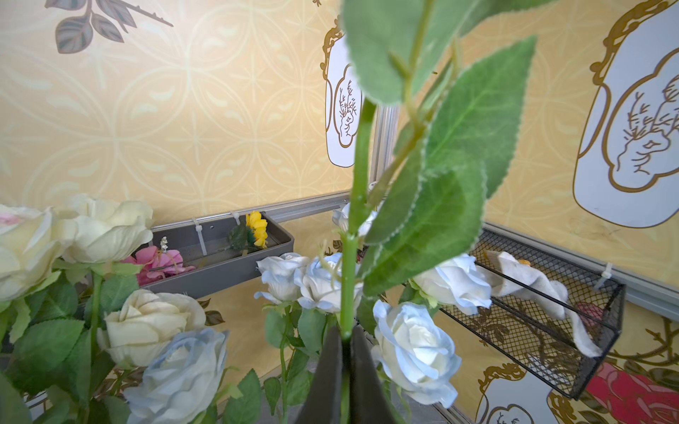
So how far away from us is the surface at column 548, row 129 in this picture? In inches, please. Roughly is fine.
Approx. 15 inches
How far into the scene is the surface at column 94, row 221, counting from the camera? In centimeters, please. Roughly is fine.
Approx. 18 centimeters
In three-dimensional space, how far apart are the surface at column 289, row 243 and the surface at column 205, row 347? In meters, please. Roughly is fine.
Approx. 0.16 meters
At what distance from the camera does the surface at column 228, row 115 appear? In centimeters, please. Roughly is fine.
Approx. 39 centimeters
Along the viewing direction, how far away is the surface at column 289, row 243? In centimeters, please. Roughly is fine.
Approx. 34 centimeters
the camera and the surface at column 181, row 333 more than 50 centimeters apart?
No
